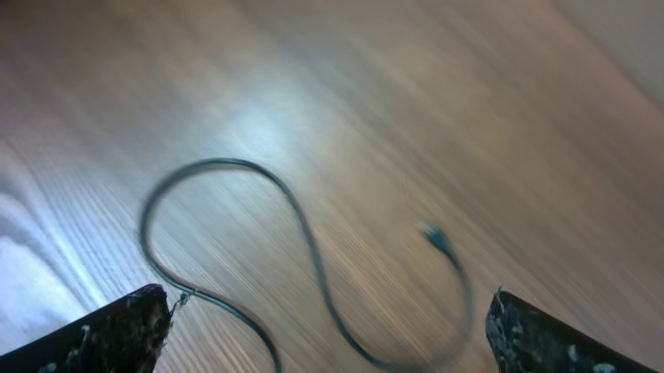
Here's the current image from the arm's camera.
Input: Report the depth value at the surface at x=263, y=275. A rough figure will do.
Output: 0.34 m
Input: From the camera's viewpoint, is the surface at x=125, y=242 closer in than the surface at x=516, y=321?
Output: No
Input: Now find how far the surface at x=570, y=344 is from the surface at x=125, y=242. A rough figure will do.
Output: 0.37 m
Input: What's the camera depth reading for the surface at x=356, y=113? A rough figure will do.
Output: 0.36 m
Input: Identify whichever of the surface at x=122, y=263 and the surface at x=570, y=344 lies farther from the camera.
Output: The surface at x=122, y=263
